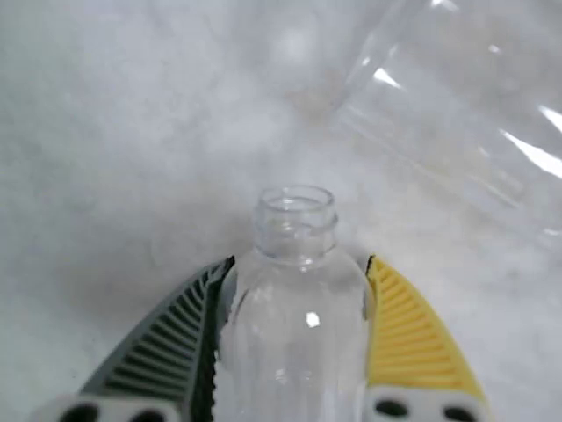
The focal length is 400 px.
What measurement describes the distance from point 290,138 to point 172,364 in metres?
0.071

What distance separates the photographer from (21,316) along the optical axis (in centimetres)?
14.2

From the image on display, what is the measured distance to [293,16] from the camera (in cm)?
11.1

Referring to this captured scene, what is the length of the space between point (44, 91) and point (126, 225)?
0.153 feet

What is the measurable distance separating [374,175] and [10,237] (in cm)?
12.2

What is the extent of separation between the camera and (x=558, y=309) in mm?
135

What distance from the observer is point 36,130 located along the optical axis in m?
0.125

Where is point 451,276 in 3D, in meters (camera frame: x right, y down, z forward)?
(0.057, 0.022, 0.134)

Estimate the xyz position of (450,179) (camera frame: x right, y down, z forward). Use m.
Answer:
(0.052, -0.010, 0.123)

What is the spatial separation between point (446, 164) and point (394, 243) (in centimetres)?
3.0

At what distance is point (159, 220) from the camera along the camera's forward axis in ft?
0.426

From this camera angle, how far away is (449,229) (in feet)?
0.425

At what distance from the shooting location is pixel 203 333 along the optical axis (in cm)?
11.3

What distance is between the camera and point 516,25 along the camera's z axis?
0.111 m

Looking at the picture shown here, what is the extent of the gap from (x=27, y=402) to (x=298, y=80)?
157 millimetres

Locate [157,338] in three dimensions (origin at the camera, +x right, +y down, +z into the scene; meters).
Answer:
(-0.034, 0.035, 0.110)

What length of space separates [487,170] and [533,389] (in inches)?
3.39

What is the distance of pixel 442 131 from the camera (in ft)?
0.390
